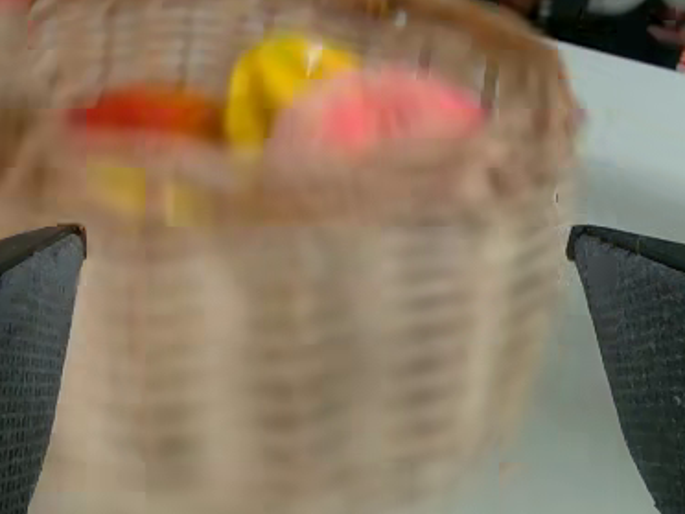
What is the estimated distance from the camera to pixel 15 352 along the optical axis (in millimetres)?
75

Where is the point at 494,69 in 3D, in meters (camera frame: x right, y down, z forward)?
(0.047, -0.058, 0.227)

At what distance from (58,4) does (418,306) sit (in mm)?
181

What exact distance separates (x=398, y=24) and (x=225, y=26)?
0.221ft

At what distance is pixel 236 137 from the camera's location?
25.2 cm

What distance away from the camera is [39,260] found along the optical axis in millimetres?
82

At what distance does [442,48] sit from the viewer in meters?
0.244

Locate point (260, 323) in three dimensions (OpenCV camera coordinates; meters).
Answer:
(-0.017, 0.013, 0.147)

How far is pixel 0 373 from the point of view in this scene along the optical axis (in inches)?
2.80

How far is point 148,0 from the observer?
268 millimetres

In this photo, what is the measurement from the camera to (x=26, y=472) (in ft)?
0.265

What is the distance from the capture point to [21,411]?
3.06 inches

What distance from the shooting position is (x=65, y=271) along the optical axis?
9.1cm

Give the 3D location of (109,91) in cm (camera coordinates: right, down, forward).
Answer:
(-8.9, -6.3, 26.7)
